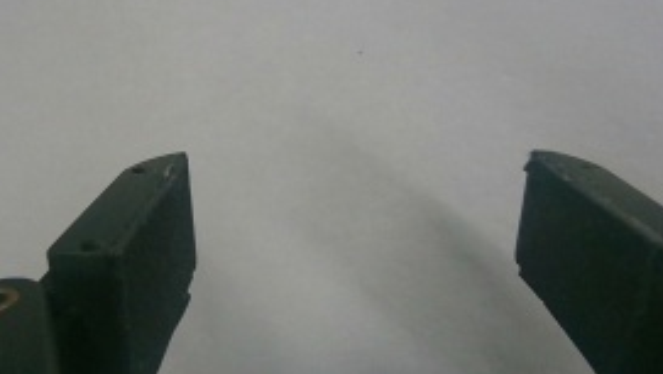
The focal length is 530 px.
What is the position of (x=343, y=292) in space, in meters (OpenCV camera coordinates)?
(0.003, 0.027, 0.134)

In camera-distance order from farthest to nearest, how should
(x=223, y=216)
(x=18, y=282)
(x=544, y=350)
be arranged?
(x=223, y=216)
(x=544, y=350)
(x=18, y=282)

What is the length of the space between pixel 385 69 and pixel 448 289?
6.4 centimetres

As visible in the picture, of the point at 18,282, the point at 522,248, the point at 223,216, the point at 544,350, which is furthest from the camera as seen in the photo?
the point at 223,216

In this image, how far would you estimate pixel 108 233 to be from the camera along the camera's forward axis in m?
0.07

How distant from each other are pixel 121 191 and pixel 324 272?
6.5cm

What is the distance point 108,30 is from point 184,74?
35 mm

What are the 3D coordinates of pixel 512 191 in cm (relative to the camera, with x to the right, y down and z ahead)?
(4.5, 0.1, 13.5)

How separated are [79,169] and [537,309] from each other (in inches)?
5.30

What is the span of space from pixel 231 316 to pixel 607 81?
0.12 metres

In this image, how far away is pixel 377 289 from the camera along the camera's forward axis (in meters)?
0.13

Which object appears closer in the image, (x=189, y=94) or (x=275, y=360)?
(x=275, y=360)

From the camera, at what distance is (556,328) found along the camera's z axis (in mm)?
122

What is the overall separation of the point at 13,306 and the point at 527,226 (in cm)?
8.4

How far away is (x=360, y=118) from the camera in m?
0.15

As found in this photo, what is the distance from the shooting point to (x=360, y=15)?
0.525ft

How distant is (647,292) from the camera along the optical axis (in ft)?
0.23

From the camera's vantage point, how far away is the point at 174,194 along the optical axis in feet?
0.29

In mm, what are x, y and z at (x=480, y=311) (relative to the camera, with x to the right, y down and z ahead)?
(35, 30, 126)

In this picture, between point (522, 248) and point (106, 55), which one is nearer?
point (522, 248)

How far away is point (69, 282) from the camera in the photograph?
67mm

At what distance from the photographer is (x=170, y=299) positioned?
0.282 ft

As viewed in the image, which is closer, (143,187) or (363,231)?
(143,187)
